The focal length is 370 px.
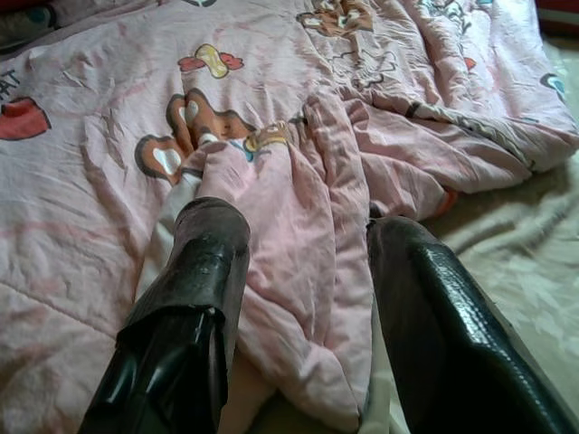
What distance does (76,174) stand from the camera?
39.7 centimetres

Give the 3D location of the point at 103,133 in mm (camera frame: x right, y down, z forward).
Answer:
(-224, -99, 436)

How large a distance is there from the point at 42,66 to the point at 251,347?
0.468m

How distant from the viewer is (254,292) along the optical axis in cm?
25.1

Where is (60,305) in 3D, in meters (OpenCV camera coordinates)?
(-0.191, 0.076, 0.302)

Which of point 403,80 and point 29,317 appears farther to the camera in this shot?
point 403,80

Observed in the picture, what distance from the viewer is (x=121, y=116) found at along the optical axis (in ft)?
1.503

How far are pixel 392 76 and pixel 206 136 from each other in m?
0.344

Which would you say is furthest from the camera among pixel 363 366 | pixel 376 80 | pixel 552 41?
pixel 552 41

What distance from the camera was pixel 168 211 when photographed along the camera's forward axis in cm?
32.6

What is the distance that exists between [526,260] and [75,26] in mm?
739

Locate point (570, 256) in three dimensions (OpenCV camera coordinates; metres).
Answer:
(0.334, 0.049, 0.422)

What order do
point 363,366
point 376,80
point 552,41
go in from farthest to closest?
point 552,41 > point 376,80 > point 363,366

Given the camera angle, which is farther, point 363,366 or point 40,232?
point 40,232

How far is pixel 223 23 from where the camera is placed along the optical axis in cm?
65.0

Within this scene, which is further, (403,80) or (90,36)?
(403,80)

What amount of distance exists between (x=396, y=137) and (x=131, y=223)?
31.1 cm

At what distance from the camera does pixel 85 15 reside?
0.616m

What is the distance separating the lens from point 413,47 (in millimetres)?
701

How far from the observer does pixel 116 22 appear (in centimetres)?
54.2

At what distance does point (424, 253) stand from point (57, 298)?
32.9cm

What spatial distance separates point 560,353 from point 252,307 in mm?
303

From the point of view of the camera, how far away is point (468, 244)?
413 millimetres
